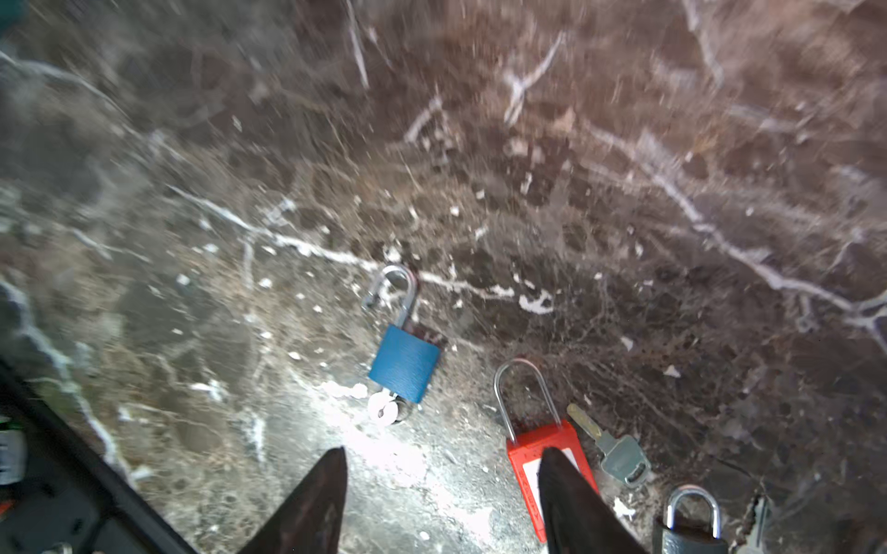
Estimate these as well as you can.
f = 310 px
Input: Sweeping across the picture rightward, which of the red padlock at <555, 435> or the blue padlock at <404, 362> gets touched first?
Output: The blue padlock.
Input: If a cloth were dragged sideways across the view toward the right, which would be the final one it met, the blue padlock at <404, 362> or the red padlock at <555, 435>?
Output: The red padlock.
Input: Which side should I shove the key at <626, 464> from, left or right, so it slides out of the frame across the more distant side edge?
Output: Right.
